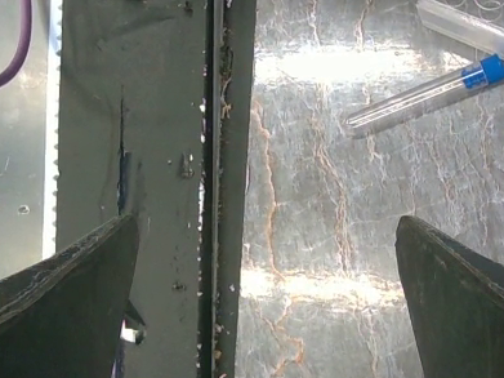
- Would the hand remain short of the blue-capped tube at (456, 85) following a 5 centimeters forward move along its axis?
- Yep.
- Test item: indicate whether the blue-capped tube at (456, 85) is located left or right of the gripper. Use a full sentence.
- The blue-capped tube at (456, 85) lies to the gripper's right.
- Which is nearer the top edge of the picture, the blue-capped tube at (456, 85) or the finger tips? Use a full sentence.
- The blue-capped tube at (456, 85) is nearer the top of the picture than the finger tips.
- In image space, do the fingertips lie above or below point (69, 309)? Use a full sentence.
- In the image, the fingertips are above point (69, 309).
